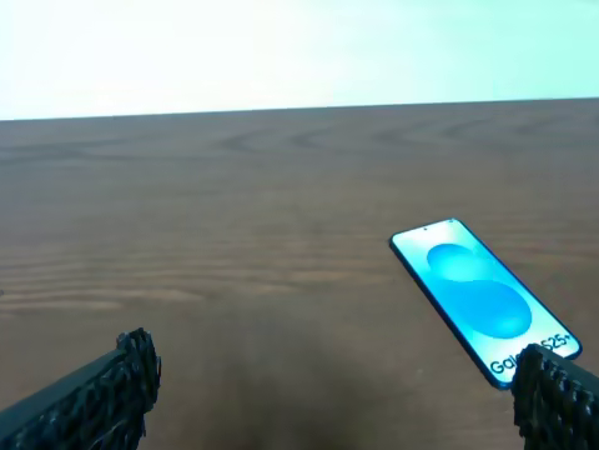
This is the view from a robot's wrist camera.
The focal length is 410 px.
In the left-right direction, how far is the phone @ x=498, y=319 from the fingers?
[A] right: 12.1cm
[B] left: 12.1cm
[A]
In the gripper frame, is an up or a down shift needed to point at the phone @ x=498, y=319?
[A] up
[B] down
[B]
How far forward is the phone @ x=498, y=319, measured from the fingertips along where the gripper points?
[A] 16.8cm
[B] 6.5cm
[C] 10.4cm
[A]
